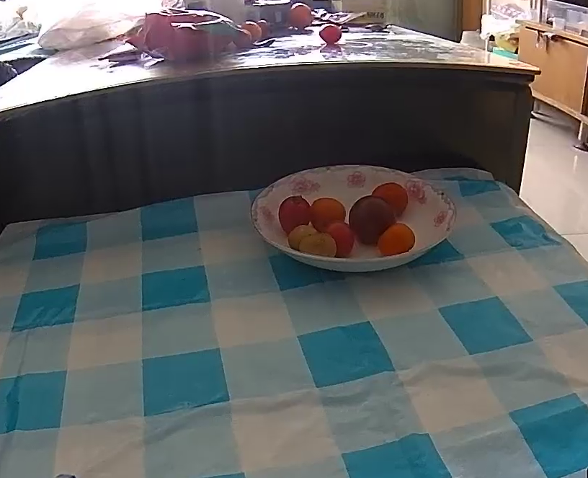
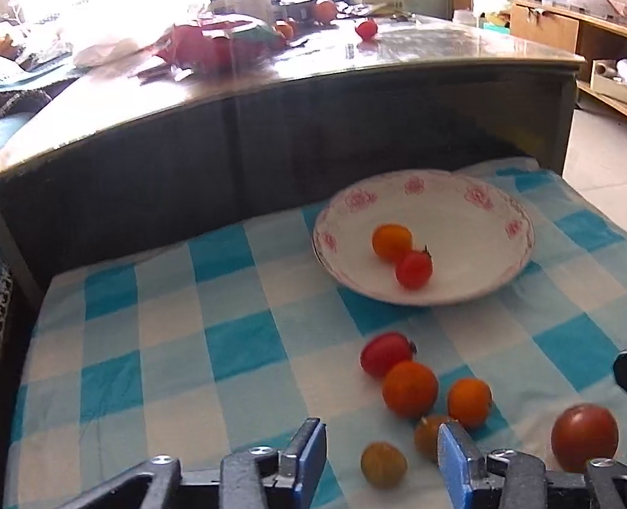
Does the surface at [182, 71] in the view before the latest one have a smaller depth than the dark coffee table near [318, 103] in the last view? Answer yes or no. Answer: No
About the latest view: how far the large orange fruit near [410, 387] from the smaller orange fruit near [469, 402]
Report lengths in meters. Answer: 0.036 m
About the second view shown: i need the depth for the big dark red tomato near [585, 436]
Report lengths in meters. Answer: 0.192 m
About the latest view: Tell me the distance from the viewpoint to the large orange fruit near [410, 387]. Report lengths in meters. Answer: 0.250 m
